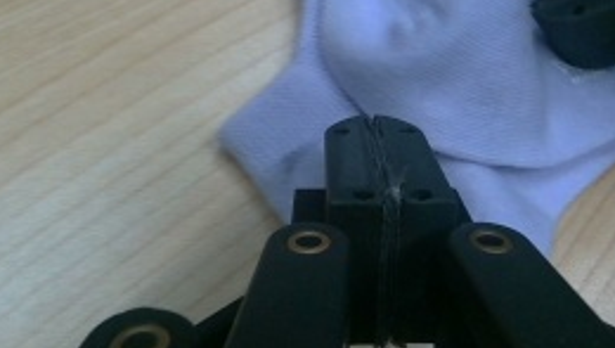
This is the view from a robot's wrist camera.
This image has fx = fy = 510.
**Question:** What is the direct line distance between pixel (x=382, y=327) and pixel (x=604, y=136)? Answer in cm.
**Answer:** ~8.9 centimetres

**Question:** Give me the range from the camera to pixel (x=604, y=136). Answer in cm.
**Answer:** ~12.6 centimetres

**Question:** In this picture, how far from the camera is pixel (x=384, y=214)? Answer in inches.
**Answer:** ~2.8 inches

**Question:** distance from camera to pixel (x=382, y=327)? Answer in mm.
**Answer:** ~74 millimetres

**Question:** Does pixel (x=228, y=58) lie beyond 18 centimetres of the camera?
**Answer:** no

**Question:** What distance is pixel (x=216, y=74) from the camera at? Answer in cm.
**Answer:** ~12.7 centimetres

